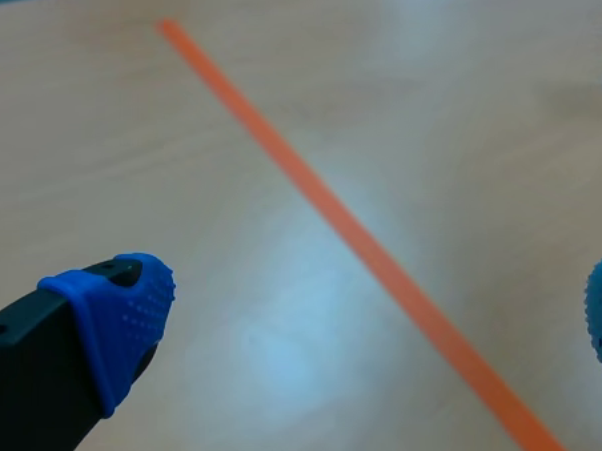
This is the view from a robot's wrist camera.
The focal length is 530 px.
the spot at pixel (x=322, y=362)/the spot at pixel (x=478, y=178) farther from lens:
The spot at pixel (x=478, y=178)
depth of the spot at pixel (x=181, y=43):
47 centimetres
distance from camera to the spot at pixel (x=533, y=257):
34 centimetres
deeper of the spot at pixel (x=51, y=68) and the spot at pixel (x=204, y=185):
The spot at pixel (x=51, y=68)
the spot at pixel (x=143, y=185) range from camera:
37 centimetres
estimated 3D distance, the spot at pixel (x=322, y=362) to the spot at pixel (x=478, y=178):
19 centimetres
